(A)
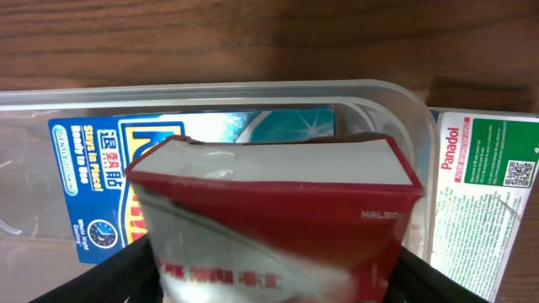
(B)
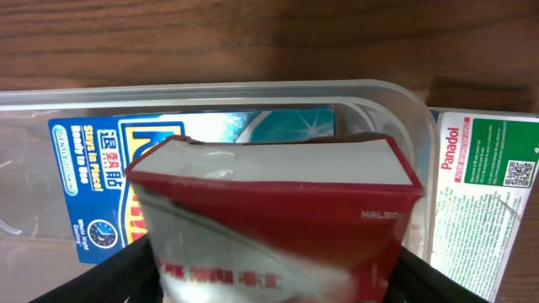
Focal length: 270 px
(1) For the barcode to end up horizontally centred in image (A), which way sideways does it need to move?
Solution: Left
